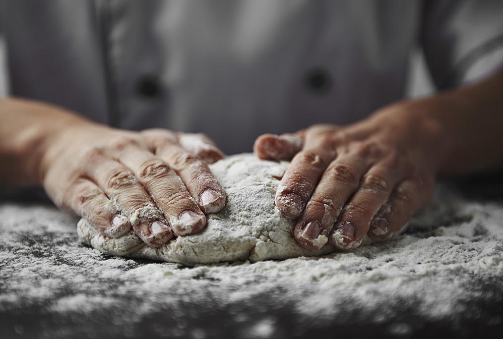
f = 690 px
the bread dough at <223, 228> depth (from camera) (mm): 571
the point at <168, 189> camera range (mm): 583
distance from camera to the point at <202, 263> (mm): 571
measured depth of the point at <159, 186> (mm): 588
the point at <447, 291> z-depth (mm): 518
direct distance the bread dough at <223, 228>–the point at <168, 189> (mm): 58
